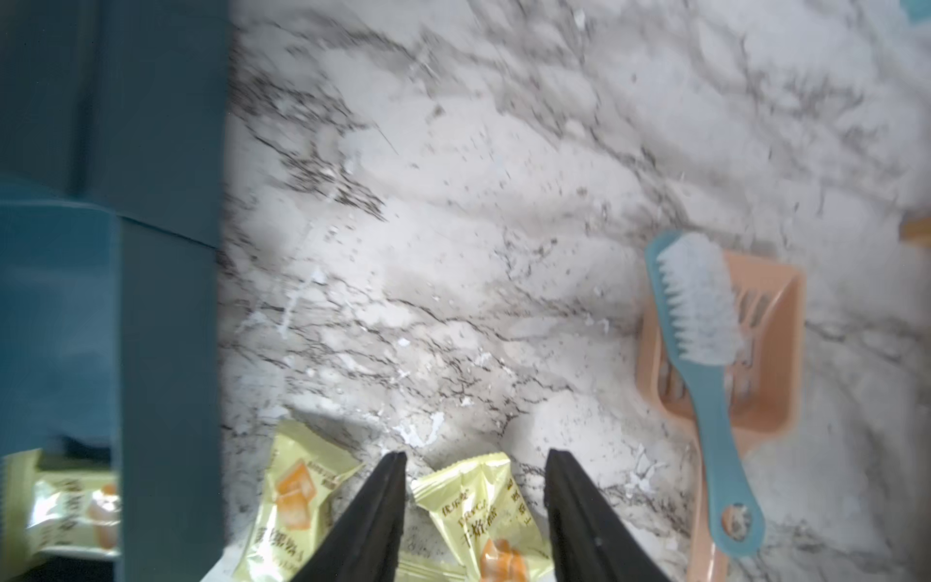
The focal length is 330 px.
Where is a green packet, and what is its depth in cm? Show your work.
Location: (470, 495)
Opposite edges: (446, 543), (526, 506)
Apparent size = √((526 − 446)² + (543 − 506)²) = 88 px
Real size ≈ 4.4 cm
Depth = focal length × real size ÷ apparent size = 330 × 4.4 ÷ 88 = 16.5 cm
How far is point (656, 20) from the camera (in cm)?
22.3
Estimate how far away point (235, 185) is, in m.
0.193
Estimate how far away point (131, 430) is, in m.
0.126
